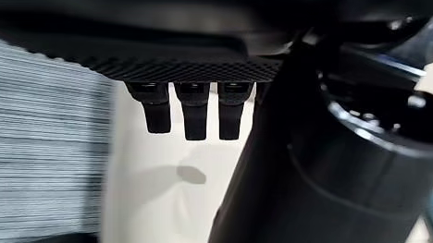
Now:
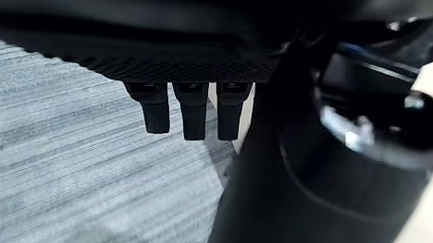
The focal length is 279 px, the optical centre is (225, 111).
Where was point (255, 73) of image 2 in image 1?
on the gripper
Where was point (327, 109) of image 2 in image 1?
moved
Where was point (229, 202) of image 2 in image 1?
on the gripper
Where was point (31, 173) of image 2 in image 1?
out of view
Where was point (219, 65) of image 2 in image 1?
on the gripper
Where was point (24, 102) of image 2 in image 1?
out of view
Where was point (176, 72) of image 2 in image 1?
on the gripper
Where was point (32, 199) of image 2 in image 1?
out of view
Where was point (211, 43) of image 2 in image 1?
on the gripper
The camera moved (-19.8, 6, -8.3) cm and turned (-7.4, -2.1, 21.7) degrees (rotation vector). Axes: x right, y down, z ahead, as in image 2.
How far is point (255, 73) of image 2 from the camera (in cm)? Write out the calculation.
Same point in image 1: it moves with the camera, so can't triangulate
Depth by eye ≈ 8.4 cm
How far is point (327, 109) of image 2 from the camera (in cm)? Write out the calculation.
Same point in image 1: it moved, so can't triangulate
Depth by eye ≈ 6.1 cm
